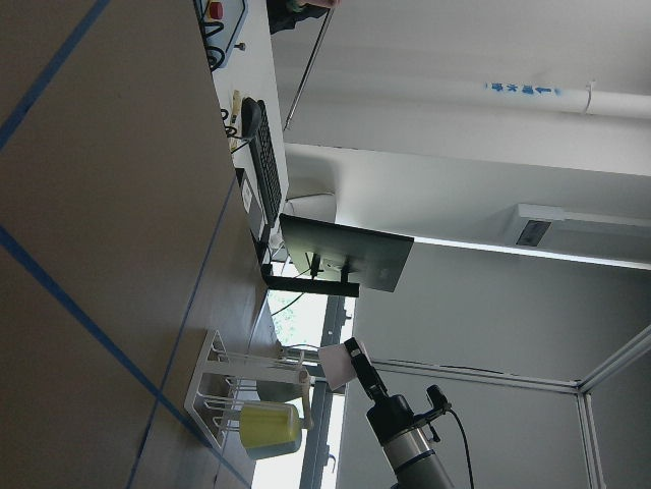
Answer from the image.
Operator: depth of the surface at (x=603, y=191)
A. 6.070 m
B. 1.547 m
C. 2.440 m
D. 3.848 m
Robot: C
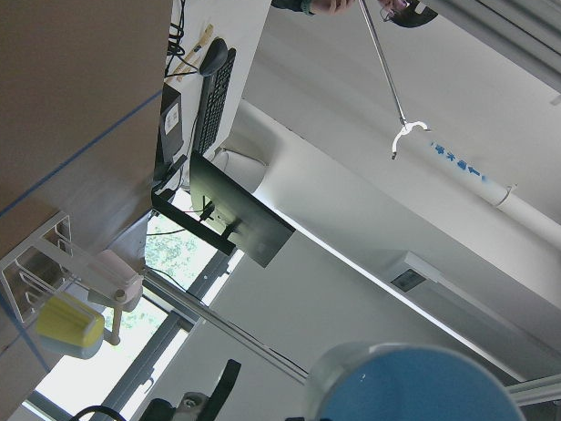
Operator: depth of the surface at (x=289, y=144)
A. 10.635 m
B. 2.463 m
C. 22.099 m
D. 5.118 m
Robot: B
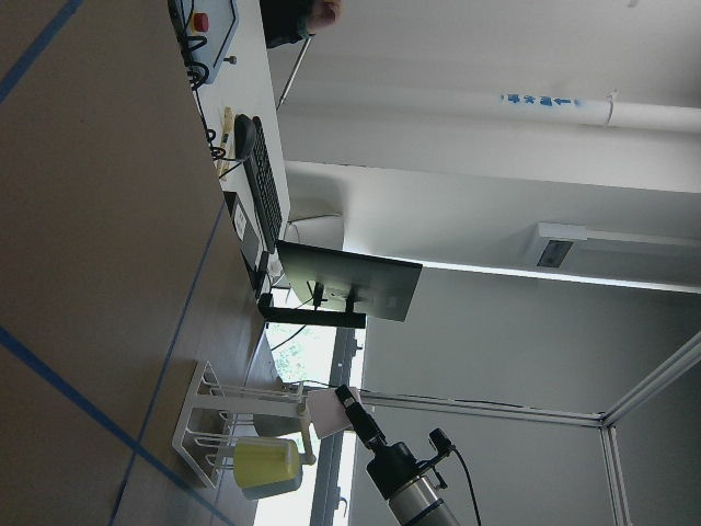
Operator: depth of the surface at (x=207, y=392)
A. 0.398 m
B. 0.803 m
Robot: B
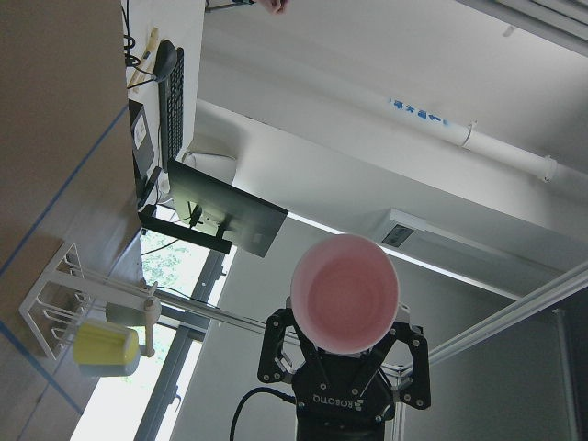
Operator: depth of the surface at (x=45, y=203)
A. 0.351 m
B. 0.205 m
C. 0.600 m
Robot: C
